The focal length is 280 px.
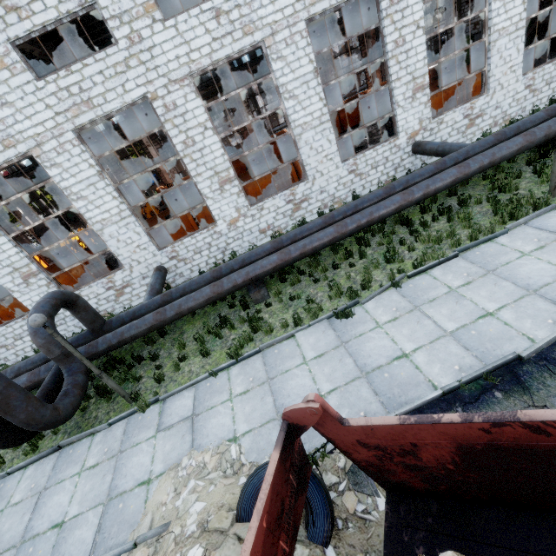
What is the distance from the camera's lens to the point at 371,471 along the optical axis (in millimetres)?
2869

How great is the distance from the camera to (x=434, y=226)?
915 cm

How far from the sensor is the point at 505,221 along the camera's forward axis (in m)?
7.85

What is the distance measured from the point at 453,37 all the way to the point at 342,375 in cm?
3716

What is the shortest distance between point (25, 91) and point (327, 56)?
2472cm

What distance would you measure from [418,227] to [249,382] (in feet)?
24.4

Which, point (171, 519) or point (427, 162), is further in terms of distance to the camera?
point (427, 162)

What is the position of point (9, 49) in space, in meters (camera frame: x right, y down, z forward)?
(-8.13, -6.91, 8.43)

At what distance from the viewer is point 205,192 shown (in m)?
11.6

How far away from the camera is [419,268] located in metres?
7.76

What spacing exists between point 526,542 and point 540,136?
37.9 ft

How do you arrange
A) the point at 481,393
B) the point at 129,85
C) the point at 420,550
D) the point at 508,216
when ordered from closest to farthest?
the point at 420,550 → the point at 481,393 → the point at 508,216 → the point at 129,85

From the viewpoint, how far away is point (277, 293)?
366 inches

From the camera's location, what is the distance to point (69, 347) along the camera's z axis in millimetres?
6695

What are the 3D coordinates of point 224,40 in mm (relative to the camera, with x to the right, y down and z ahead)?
(-1826, -8120, 9500)

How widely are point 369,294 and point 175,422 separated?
5936 millimetres

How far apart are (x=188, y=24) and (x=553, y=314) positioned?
41.9 feet

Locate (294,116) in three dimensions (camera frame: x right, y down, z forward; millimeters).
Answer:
(675, -6422, 11078)

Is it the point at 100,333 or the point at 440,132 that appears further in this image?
the point at 440,132

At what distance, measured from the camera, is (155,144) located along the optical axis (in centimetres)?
2592

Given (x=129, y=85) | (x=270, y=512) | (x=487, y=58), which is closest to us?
(x=270, y=512)

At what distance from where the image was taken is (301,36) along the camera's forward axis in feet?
32.6

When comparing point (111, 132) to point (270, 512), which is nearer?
point (270, 512)
